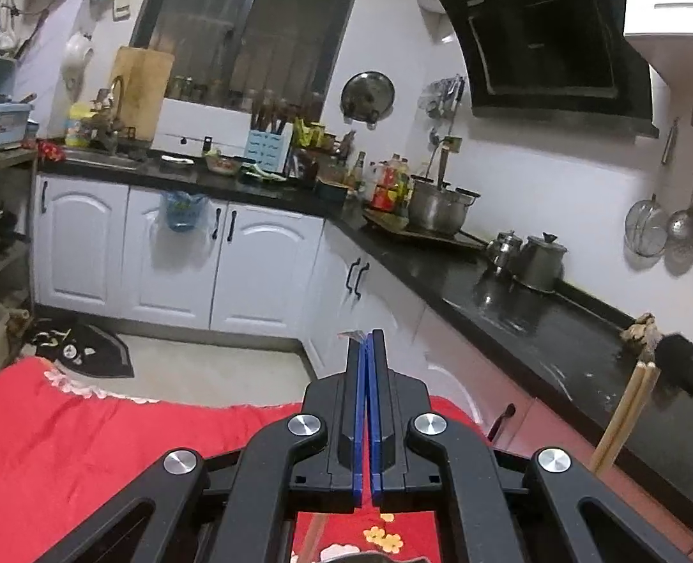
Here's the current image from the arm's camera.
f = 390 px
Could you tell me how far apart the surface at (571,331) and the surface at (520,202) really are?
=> 709 millimetres.
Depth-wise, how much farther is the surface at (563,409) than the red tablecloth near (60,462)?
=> 164 millimetres.
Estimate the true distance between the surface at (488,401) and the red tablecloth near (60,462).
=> 705 millimetres.
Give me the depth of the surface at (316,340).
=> 1610 millimetres.
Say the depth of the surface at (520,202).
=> 1368 millimetres.
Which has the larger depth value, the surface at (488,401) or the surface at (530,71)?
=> The surface at (530,71).
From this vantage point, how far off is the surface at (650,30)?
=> 553 millimetres.
